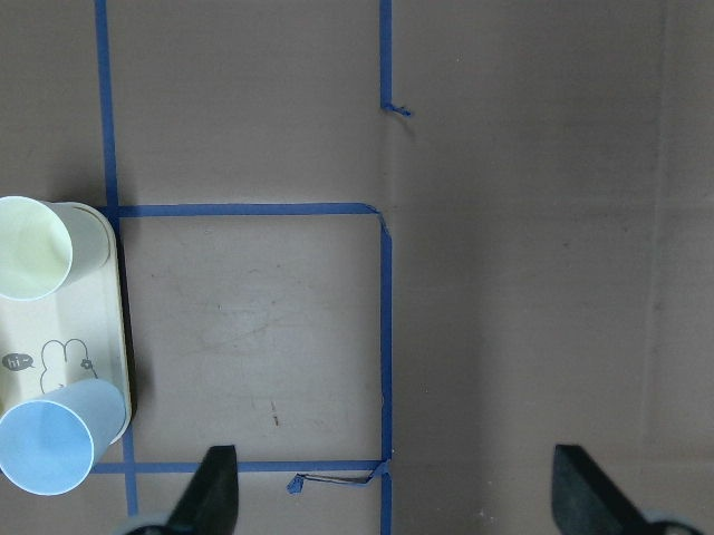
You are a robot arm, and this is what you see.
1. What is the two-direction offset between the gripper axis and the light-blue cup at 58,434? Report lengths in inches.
11.0 to the left, 4.7 down
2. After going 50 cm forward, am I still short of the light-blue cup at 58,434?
No.
